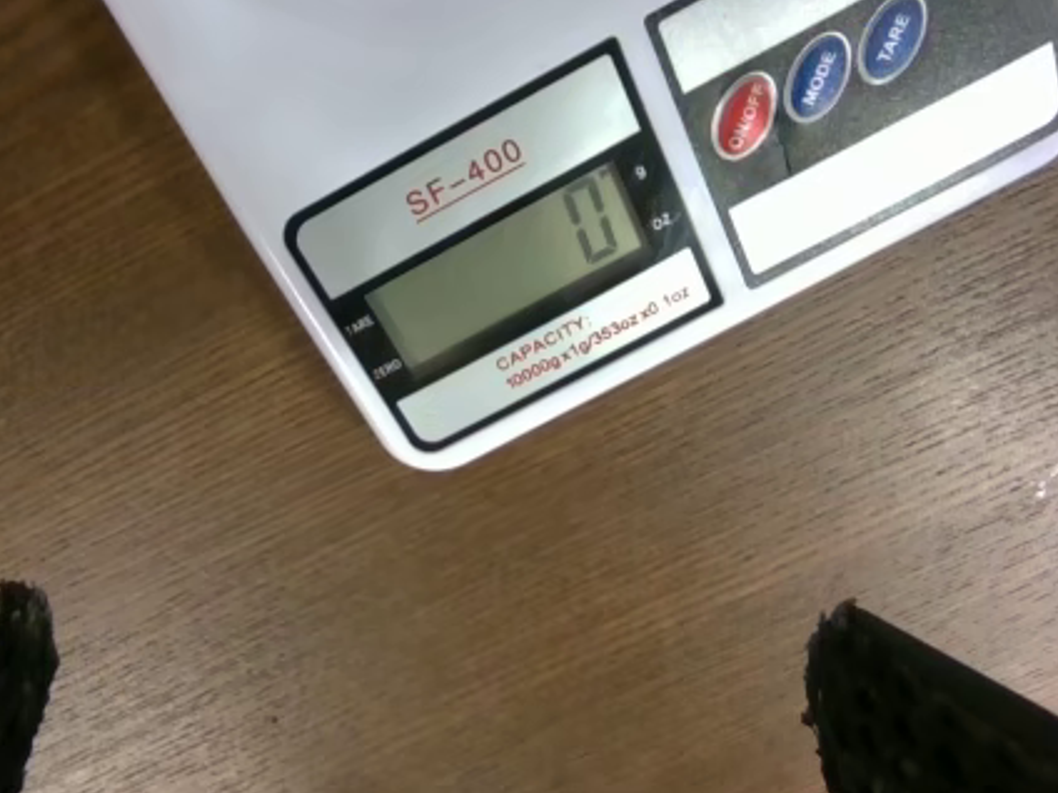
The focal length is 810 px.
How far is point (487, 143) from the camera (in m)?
0.14
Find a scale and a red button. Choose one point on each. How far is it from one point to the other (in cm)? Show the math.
Scale: pixel (562, 120), depth ≈ 14.5 cm
Red button: pixel (747, 108), depth ≈ 14.7 cm
Gap across the image ≈ 3.4 cm
Depth gap = 14.7 − 14.5 = 0.2 cm
Distance = √(gap across the image² + depth gap²) = √(3.4² + 0.2²) = 3.4 cm
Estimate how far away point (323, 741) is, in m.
0.20
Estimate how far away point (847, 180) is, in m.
0.15
